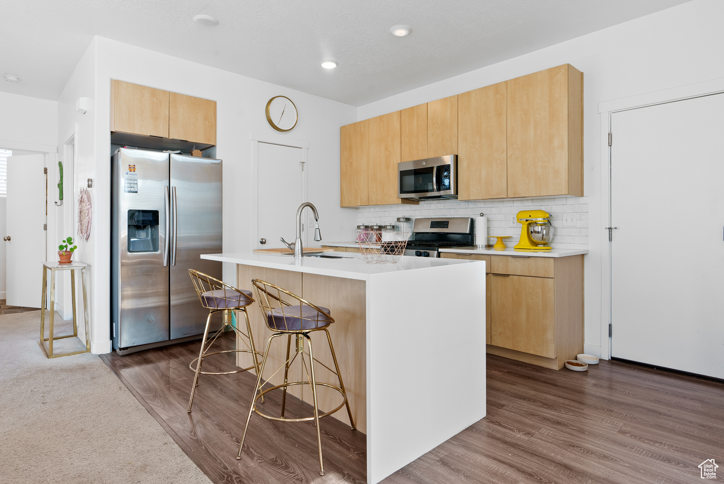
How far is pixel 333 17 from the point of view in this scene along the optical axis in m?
3.21

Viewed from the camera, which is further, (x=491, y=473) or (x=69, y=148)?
(x=69, y=148)

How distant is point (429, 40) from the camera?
3.60 meters

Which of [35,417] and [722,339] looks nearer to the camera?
[35,417]

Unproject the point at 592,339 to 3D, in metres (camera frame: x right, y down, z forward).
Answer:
(1.94, 0.81, 3.48)

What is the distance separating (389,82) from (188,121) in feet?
7.17

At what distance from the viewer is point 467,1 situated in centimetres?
296

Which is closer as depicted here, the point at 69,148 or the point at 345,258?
the point at 345,258

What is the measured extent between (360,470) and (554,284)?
6.75 feet

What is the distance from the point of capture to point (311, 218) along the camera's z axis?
5.20 meters

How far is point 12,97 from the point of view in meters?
4.97

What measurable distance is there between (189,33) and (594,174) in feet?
11.7

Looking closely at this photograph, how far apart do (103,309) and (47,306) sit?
2.78 m

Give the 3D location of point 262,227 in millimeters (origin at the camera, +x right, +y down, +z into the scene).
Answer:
(-1118, -160, 4648)

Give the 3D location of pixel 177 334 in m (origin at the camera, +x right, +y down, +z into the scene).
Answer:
(-1.69, 0.85, 3.81)

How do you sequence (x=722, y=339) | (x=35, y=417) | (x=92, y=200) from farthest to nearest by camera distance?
(x=92, y=200) > (x=722, y=339) > (x=35, y=417)

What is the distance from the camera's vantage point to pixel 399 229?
5.08 meters

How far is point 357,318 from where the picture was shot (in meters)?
2.15

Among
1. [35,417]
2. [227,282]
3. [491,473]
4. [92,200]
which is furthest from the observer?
[227,282]

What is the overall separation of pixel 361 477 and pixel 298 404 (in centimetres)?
86

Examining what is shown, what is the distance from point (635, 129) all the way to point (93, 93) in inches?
177

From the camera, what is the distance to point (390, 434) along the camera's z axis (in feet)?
5.95

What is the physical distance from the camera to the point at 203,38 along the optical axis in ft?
11.7
